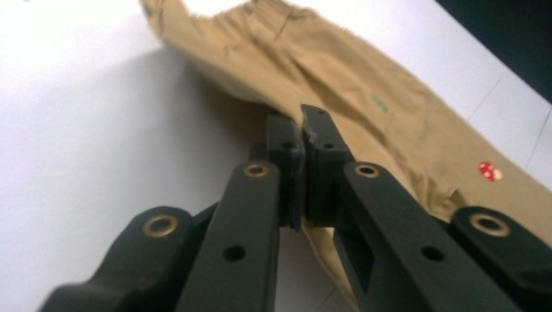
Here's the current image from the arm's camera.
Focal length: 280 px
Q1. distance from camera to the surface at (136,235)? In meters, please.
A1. Around 0.061 m.

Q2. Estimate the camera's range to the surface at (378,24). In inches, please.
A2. The depth is 15.6 in.

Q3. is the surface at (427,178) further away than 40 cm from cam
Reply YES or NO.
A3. NO

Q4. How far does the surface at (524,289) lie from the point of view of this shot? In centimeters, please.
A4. That's 4.9 cm.

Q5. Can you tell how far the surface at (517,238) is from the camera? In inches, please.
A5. About 2.3 in from the camera.

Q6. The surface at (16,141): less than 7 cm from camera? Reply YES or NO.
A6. NO

